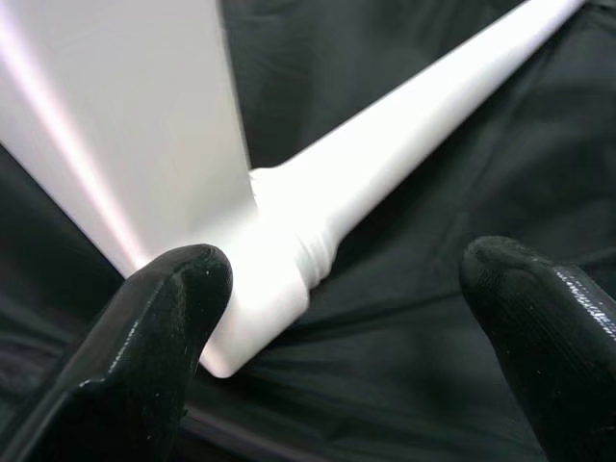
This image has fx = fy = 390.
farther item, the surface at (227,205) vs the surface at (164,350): the surface at (227,205)
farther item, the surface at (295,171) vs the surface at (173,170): the surface at (295,171)
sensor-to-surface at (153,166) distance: 8.4cm
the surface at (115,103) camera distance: 7.3cm
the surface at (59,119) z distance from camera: 6.9cm
